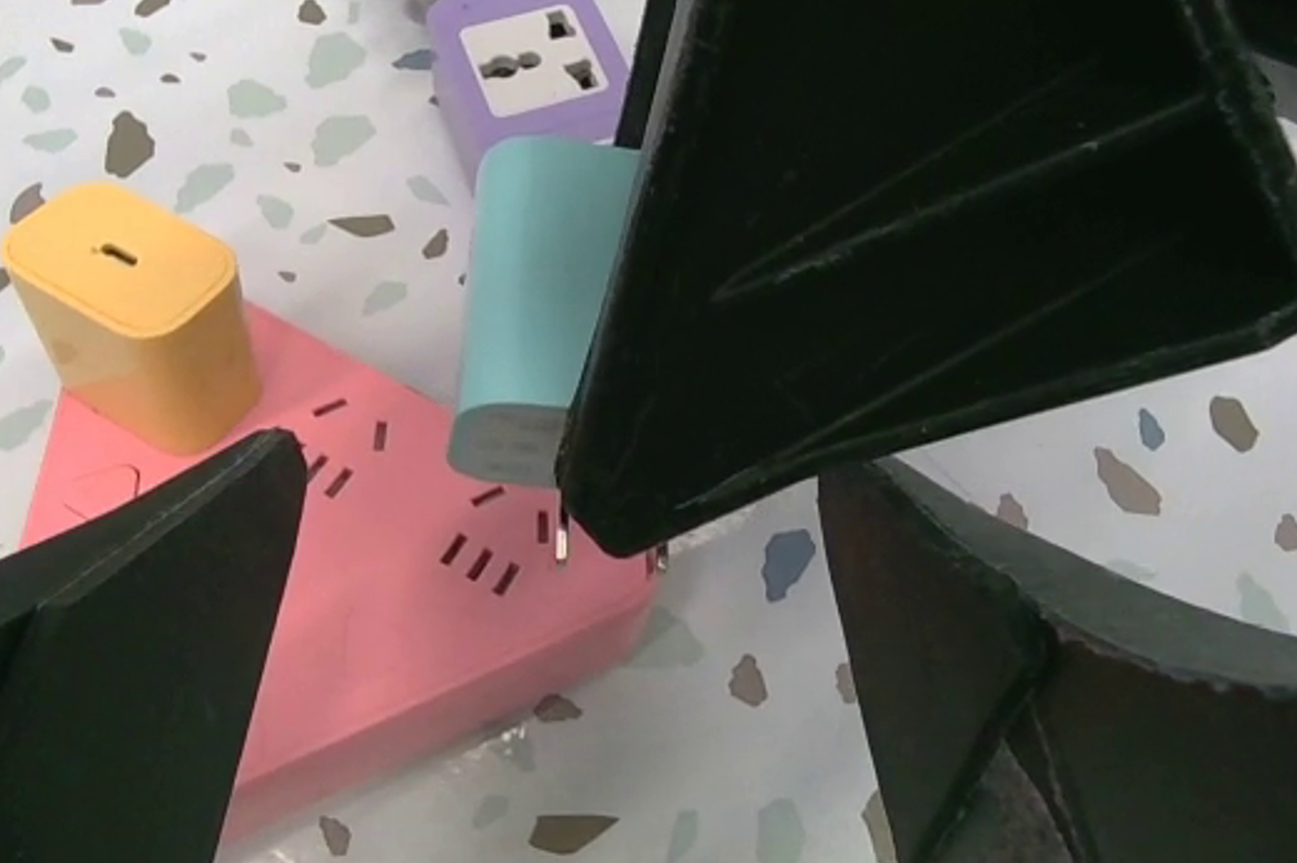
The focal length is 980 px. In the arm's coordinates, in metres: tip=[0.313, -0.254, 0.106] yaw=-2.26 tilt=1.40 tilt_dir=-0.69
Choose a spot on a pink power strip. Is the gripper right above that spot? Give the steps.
Pink power strip: pixel (432, 619)
Going straight down, the gripper lands at: (558, 452)
Error right in the picture ≈ -0.025 m
Error up in the picture ≈ -0.012 m
Picture right, in the arm's axes = (cos(yaw), sin(yaw)) = (cos(-2.26), sin(-2.26)) = (-0.636, -0.772)
Picture up, in the arm's axes = (-sin(yaw), cos(yaw)) = (0.772, -0.636)
Move = error right · picture right + error up · picture up = -0.025 · (-0.636, -0.772) + (-0.012) · (0.772, -0.636) = (0.007, 0.027) m
Target = tip + move = (0.313, -0.254) + (0.007, 0.027) = (0.320, -0.227) m
Distance to move = √(0.007² + 0.027²) = 0.028 m
Lined up (within 0.02 m)? 0.028 ≥ 0.02, so no
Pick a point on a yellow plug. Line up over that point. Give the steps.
Yellow plug: pixel (128, 290)
Going straight down, the gripper lands at: (558, 452)
Error right in the picture ≈ -0.081 m
Error up in the picture ≈ 0.038 m
Picture right, in the arm's axes = (cos(yaw), sin(yaw)) = (cos(-2.26), sin(-2.26)) = (-0.636, -0.772)
Picture up, in the arm's axes = (-sin(yaw), cos(yaw)) = (0.772, -0.636)
Move = error right · picture right + error up · picture up = -0.081 · (-0.636, -0.772) + 0.038 · (0.772, -0.636) = (0.081, 0.038) m
Target = tip + move = (0.313, -0.254) + (0.081, 0.038) = (0.394, -0.216) m
Distance to move = √(0.081² + 0.038²) = 0.089 m
Lined up before moving (within 0.02 m)? 0.089 ≥ 0.02, so no
